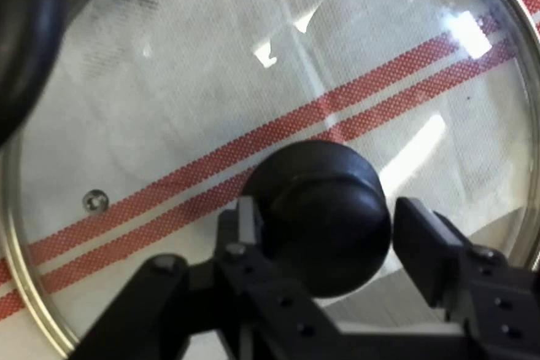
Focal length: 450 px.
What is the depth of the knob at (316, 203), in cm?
16.4
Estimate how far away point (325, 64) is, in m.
0.19
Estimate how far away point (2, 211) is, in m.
0.19
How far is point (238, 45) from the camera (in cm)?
18.7
